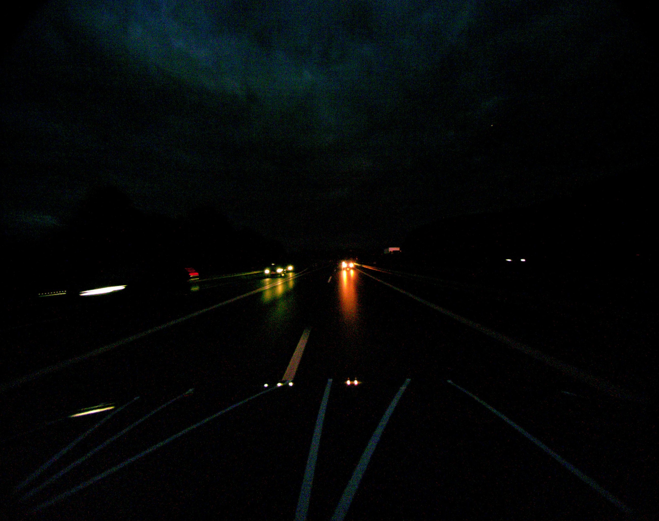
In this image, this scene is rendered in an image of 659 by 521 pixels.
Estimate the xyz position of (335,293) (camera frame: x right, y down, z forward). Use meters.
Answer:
(0.25, 1.54, 11.54)

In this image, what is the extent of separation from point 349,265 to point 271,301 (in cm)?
3536

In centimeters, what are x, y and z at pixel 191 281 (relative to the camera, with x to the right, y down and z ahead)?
(-612, 79, 1014)

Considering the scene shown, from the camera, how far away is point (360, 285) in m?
15.1

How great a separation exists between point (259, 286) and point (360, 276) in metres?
9.79

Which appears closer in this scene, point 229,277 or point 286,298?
point 286,298

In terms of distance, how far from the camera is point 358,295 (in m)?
10.8

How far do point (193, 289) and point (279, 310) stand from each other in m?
4.89

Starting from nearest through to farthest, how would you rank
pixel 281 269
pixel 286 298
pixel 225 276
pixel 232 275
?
pixel 286 298 → pixel 225 276 → pixel 232 275 → pixel 281 269

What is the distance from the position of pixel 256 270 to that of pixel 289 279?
1789 cm

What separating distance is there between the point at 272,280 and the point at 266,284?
312 centimetres

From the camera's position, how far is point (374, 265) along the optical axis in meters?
27.5

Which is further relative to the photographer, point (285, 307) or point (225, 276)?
point (225, 276)

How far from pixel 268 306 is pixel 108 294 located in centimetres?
457

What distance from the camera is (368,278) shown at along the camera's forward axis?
19.8 meters

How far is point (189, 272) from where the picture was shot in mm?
10306

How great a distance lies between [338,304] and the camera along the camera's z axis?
8686 mm

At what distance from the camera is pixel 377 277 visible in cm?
1993

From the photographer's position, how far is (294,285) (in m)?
16.4

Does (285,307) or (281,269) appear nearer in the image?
(285,307)

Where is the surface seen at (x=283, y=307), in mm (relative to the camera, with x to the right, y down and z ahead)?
(-1726, 1636, 8450)

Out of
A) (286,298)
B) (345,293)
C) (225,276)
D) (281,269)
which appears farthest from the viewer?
(281,269)

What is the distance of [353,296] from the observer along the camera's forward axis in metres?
10.6
